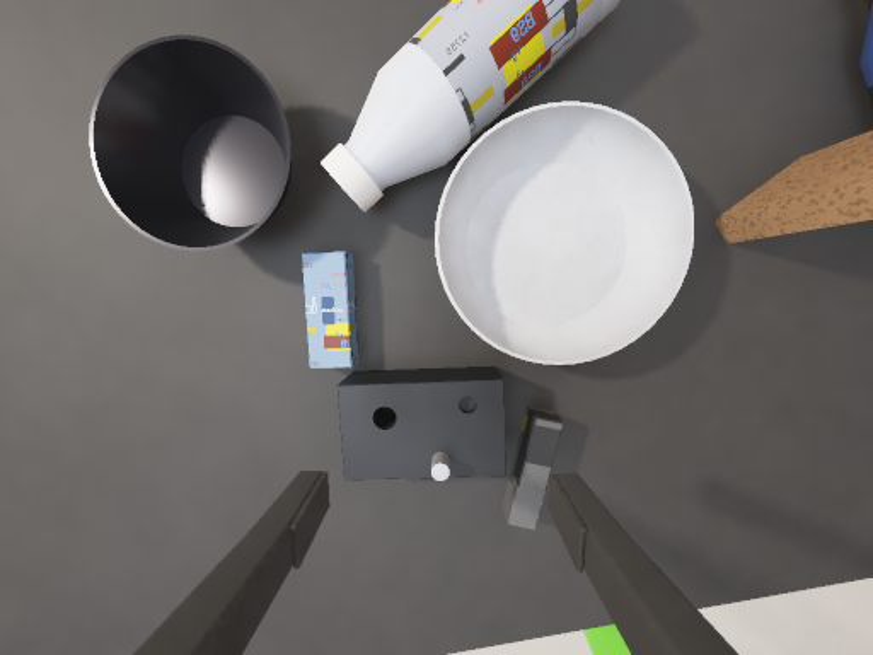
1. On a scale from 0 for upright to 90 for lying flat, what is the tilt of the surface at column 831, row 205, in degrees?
0
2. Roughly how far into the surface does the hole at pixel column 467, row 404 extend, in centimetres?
0.4
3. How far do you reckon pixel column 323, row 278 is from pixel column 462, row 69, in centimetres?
11.6
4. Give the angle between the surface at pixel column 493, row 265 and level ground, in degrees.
0
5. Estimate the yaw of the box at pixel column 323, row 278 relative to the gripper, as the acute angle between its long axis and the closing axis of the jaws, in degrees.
88
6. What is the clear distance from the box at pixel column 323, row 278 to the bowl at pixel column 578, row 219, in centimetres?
5.1
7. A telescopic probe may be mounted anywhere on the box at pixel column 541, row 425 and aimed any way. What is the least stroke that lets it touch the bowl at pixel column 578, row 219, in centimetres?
3.5
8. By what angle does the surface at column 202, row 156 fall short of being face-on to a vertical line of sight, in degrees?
0
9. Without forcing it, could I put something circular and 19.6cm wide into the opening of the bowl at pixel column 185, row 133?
No.
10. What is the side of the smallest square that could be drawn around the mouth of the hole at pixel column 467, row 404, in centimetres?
0.9
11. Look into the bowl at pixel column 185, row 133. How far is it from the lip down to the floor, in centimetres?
3.2
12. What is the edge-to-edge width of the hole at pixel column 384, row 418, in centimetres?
1.3
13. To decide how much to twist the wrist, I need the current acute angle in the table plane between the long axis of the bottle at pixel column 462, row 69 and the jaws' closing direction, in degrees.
42
